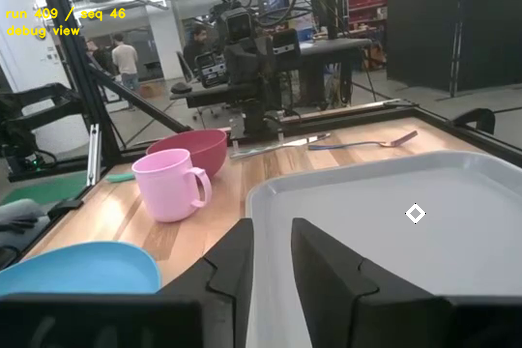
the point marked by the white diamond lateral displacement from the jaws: Right by 20.1 cm.
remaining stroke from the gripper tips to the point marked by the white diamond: 24.8 cm.
